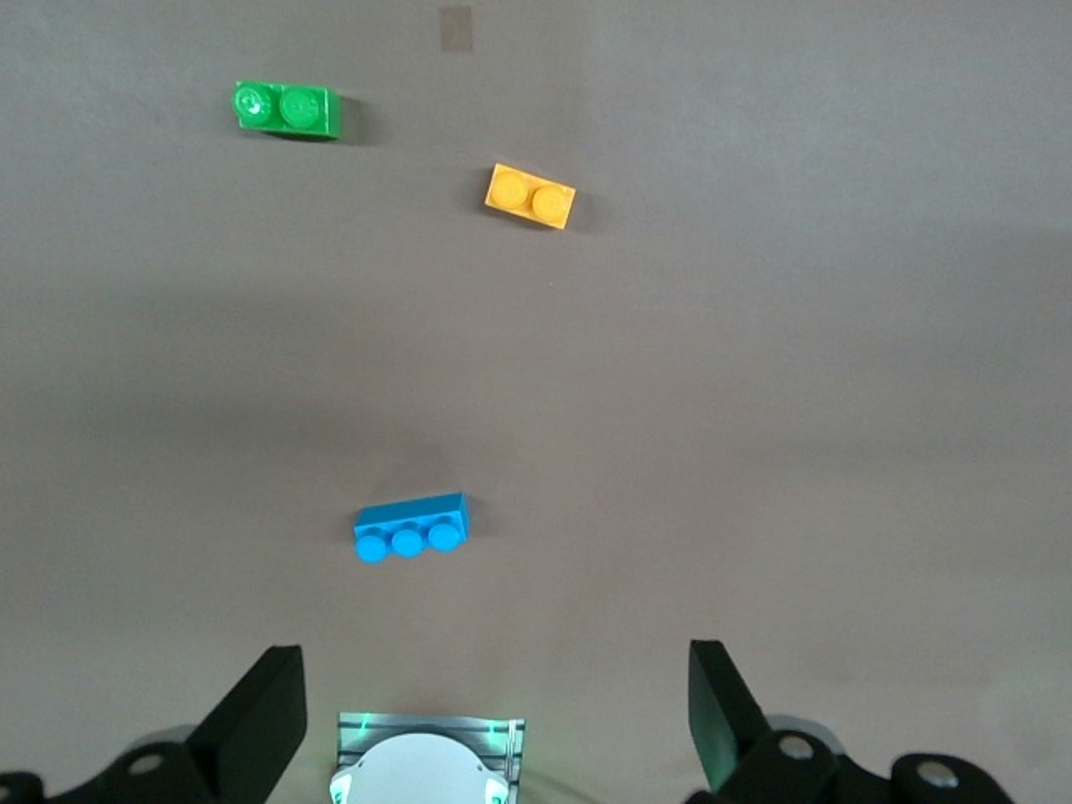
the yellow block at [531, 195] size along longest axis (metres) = 0.06
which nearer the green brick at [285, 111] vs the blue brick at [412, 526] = green brick
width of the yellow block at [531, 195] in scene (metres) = 0.03
